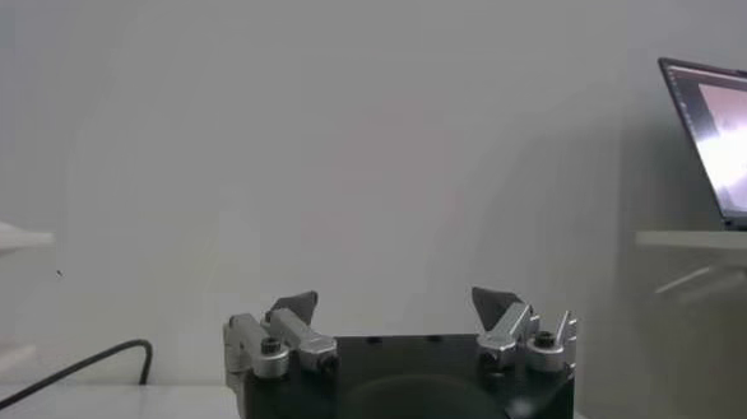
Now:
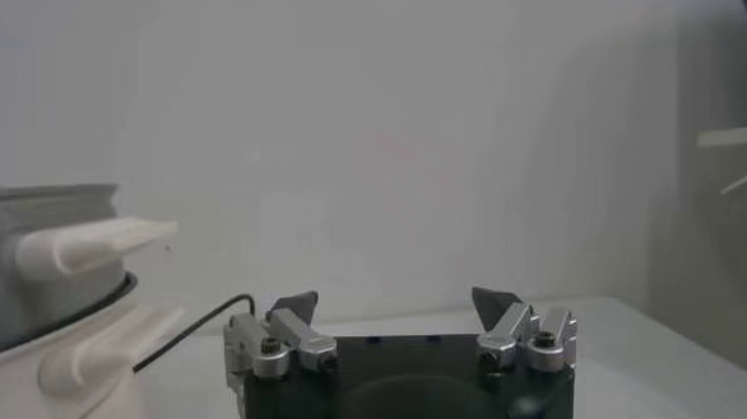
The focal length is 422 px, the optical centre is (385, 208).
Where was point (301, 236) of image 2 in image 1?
[222, 280]
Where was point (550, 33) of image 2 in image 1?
[508, 114]
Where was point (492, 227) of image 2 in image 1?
[431, 298]
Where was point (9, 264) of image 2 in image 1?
out of view
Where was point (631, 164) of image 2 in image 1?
[573, 253]
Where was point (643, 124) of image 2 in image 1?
[586, 215]
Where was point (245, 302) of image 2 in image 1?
[141, 349]
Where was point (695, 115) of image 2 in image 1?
[633, 214]
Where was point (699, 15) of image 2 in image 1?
[640, 124]
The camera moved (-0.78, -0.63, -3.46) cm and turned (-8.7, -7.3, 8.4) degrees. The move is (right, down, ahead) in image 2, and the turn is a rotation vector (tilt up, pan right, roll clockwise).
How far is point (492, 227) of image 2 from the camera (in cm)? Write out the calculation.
Match in image 1: (431, 298)
Lens distortion: small
Corrected for the turn = (431, 298) rotated by (8.7, 7.3, -8.4) degrees = (493, 222)
Shift in y = 222 - 227 = -5 px, too small to triangulate
Depth: about 58.4 cm
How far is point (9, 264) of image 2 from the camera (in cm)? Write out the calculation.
Match in image 1: out of view, so can't triangulate
Depth: about 20.0 cm
